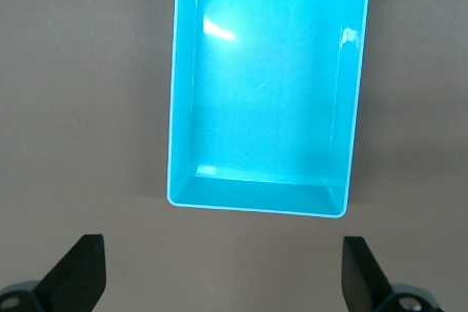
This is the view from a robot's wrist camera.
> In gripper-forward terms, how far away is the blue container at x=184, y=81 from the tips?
roughly 41.8 cm
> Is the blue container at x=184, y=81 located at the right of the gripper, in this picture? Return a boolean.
false
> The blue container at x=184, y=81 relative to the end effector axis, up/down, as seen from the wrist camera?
up 6.3 cm
